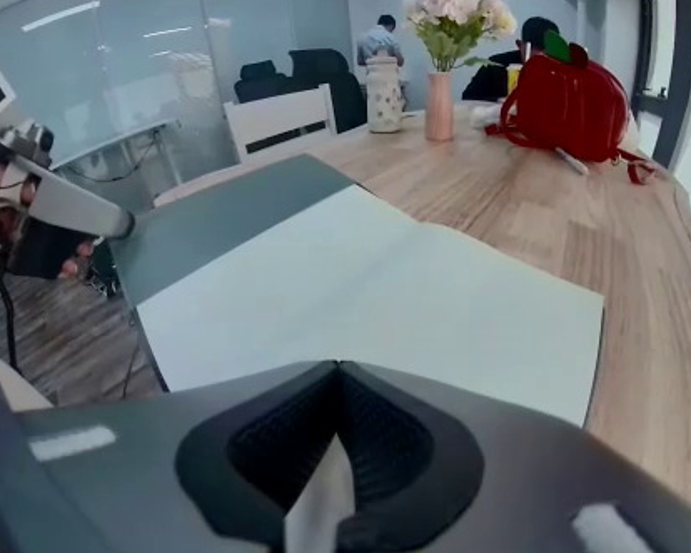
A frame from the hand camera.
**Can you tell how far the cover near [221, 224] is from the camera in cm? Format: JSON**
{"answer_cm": 17.8}

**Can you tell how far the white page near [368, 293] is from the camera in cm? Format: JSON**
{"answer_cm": 15.2}

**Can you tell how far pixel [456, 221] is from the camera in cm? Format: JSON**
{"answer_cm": 21.8}

